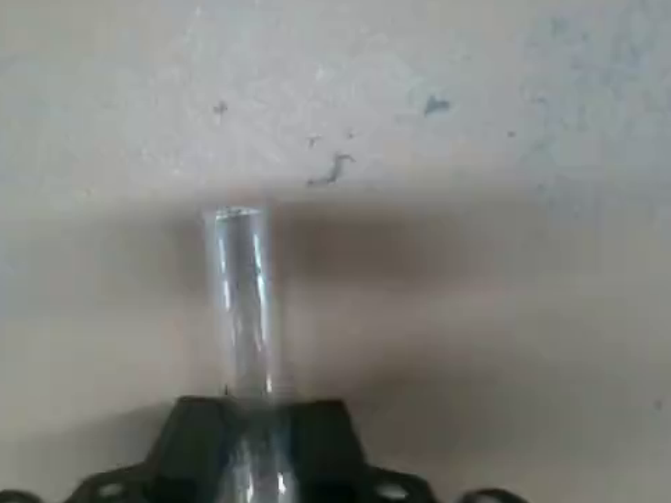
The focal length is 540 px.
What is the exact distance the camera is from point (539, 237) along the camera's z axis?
0.160 metres

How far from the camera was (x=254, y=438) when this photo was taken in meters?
0.162

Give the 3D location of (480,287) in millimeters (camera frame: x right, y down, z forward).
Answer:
(42, 11, 160)

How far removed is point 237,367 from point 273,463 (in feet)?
0.104

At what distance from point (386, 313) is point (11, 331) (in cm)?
11.3

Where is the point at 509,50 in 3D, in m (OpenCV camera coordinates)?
(0.048, -0.056, 0.153)

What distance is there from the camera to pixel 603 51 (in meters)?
0.154

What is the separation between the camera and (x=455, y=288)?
0.525 feet

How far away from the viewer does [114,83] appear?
5.86 inches

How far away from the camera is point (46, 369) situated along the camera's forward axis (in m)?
0.157

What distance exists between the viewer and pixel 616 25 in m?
0.154

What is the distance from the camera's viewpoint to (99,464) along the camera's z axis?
161mm

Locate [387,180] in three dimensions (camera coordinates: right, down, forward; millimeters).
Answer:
(15, -20, 156)

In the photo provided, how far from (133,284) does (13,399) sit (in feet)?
0.176

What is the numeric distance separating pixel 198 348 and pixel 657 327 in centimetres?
13.6

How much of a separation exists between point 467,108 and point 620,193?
0.051 m

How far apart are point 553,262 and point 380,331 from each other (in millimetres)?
54

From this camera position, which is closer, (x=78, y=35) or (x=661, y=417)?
(x=78, y=35)

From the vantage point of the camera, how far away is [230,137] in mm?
152
